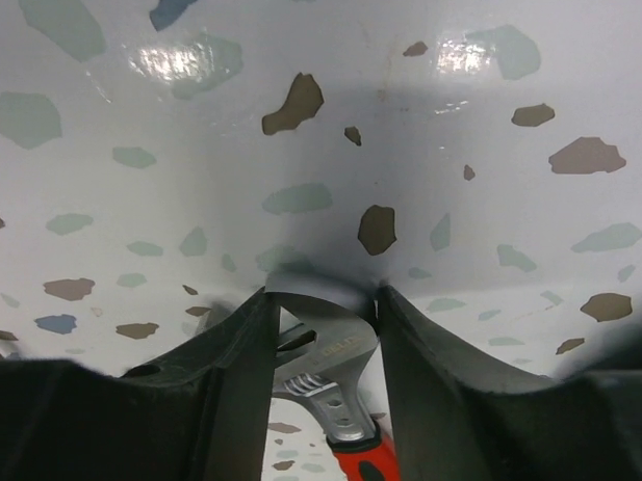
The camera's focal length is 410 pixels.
Measured in 3D, the distance from the surface at (558,241) to the surface at (630,285) is 40 mm.
The camera sees the surface at (630,285) at a depth of 143 mm.
Comparing how far the surface at (562,322) and the surface at (66,354) are from the camera, the farther is the surface at (66,354).
distance from the surface at (66,354) to the surface at (578,265) is roughly 212 mm
The surface at (637,179) and the surface at (142,132) sit about 138 mm from each other.
The depth at the surface at (637,179) is 114 mm.
Depth comparison of the surface at (142,132) and the surface at (578,265): the farther is the surface at (578,265).
Looking through the camera, the surface at (558,241) is about 130 mm away.
